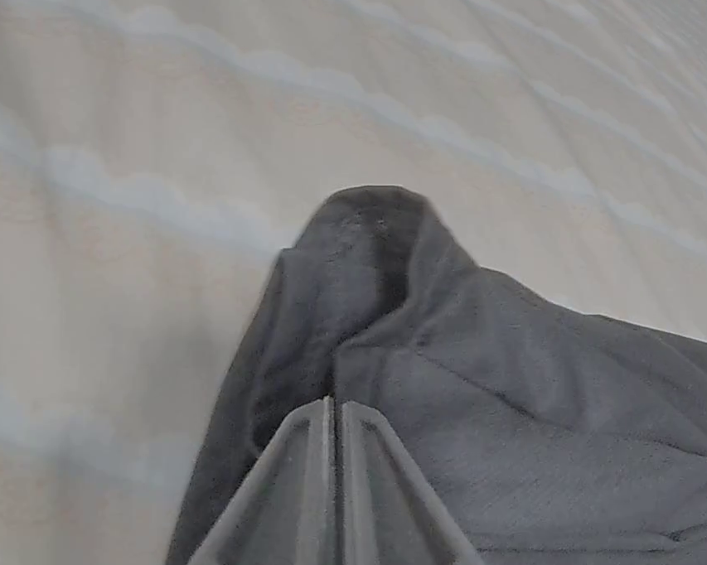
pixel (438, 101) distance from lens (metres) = 0.204
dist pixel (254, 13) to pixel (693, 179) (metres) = 0.360
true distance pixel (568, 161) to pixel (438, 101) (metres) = 0.089
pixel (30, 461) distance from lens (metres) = 0.096
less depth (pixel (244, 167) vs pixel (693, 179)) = pixel (244, 167)
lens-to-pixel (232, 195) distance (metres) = 0.145
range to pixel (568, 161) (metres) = 0.230
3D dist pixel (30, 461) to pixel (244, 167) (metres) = 0.116
